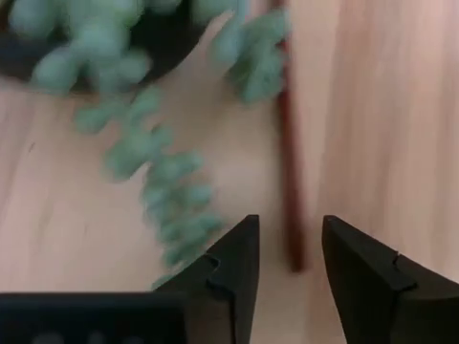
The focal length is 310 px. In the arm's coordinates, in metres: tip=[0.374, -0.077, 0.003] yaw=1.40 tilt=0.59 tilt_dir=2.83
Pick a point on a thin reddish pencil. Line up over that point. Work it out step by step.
Thin reddish pencil: at (289, 182)
Spot straight below the gripper: (290, 228)
Error right in the picture ≈ 0.000 m
Error up in the picture ≈ 0.017 m
Picture right, in the arm's axes = (cos(yaw), sin(yaw)) = (cos(1.40), sin(1.40)) = (0.170, 0.985)
Picture up, in the arm's axes = (-sin(yaw), cos(yaw)) = (-0.985, 0.170)
Move = error right × picture right + error up × picture up = 0.000 × (0.170, 0.985) + 0.017 × (-0.985, 0.170) = (-0.017, 0.003) m
Goal = tip + move = (0.374, -0.077) + (-0.017, 0.003) = (0.357, -0.074) m
Length of the move = √((-0.017)² + 0.003²) = 0.017 m
Lined up already (within 0.02 m)? 0.017 < 0.02, so yes
